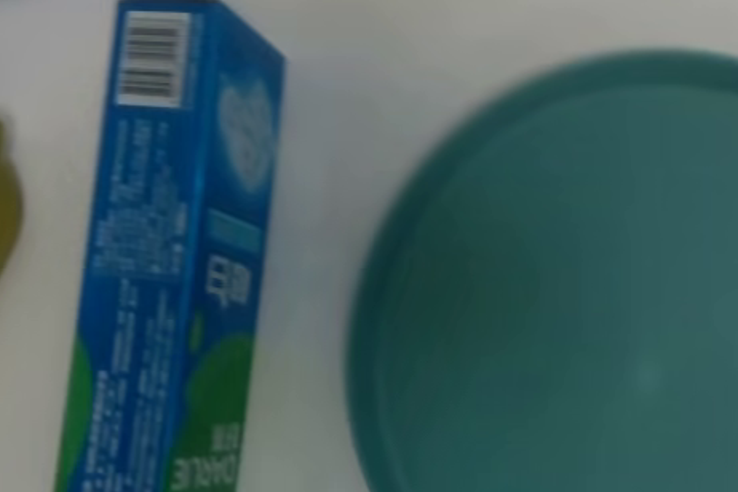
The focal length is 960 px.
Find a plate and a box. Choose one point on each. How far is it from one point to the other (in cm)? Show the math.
Plate: pixel (650, 379), depth ≈ 35.6 cm
Box: pixel (163, 307), depth ≈ 34.3 cm
Offset across the image ≈ 17.8 cm
Depth offset = 35.6 - 34.3 = 1.3 cm
Total distance = √(offset across the image² + depth offset²) = √(17.8² + 1.3²) = 17.8 cm
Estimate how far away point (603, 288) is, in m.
0.363
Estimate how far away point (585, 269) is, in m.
0.364
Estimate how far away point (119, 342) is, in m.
0.346
